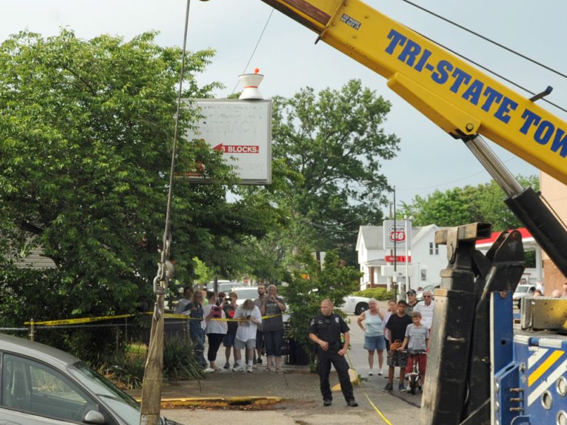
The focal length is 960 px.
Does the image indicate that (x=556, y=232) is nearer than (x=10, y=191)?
Yes

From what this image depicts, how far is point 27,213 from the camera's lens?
54.9ft

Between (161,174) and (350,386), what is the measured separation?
5.34 m

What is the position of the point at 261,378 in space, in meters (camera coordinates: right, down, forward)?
(-0.46, 3.33, 19.14)

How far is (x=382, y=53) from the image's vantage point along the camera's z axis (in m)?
9.28

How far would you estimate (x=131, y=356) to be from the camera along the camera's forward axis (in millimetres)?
16998

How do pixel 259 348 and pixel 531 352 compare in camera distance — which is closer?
pixel 531 352

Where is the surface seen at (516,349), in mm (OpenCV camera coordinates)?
(1993, 1187, 8524)

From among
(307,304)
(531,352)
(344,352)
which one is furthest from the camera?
(307,304)

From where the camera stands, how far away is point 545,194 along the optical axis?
149 feet

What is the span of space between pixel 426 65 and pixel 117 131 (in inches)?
360

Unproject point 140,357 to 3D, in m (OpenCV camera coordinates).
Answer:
(-2.62, 2.64, 17.29)

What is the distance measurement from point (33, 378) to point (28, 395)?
0.14m

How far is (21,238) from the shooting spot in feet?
56.9

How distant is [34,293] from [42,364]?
10.6 metres

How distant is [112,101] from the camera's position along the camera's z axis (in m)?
16.6

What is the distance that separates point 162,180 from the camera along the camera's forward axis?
57.6ft

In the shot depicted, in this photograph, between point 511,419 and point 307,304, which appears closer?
point 511,419

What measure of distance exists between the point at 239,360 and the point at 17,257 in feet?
23.6

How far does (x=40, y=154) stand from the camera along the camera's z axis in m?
16.1

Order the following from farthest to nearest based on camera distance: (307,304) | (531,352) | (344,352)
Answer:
(307,304) → (344,352) → (531,352)

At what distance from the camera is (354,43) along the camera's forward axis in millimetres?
9282

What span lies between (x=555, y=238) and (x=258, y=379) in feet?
35.2
